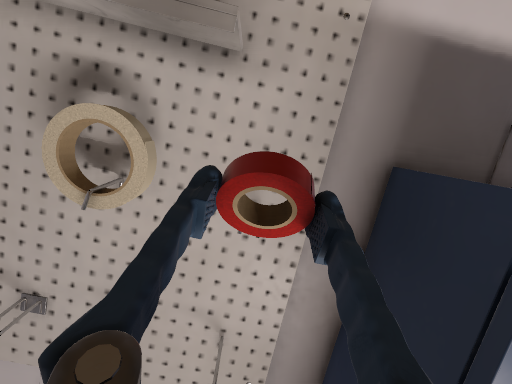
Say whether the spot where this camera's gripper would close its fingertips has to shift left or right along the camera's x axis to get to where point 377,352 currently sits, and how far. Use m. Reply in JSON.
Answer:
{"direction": "right", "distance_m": 0.032}

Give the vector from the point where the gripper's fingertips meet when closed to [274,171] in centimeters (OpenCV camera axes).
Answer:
(0.4, -1.8, -3.0)

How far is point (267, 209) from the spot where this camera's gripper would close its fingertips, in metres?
0.02

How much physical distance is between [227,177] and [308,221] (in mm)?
59

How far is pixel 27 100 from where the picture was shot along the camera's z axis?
33.9 cm

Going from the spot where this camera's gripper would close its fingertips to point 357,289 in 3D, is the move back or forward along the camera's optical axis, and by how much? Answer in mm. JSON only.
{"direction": "back", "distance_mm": 70}

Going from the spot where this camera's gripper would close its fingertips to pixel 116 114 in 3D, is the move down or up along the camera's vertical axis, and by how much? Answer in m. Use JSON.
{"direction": "up", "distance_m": 0.085}

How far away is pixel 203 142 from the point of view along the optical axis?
351 mm

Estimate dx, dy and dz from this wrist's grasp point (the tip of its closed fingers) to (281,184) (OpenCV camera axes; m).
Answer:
(0.008, -0.011, -0.026)

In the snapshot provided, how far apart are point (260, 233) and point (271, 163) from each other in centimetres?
5.8

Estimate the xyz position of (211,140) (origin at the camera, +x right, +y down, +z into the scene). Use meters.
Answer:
(-0.058, -0.068, 0.351)

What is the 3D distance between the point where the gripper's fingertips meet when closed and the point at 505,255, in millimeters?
186

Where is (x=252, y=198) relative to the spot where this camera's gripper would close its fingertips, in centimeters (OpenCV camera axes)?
(-1.1, 0.3, 19.0)

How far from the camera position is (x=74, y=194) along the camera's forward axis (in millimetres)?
292

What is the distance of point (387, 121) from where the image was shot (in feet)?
1.23

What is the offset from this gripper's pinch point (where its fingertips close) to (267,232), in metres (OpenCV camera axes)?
(0.002, 0.022, 0.009)

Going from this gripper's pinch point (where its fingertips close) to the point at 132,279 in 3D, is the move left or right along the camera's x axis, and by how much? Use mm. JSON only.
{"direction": "left", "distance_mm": 46}

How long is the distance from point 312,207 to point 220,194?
0.185ft

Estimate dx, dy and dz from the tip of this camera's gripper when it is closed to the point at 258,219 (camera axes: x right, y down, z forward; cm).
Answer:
(-0.4, 1.3, 0.7)

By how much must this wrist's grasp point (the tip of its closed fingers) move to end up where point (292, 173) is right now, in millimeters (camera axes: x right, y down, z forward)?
(15, -17, -26)
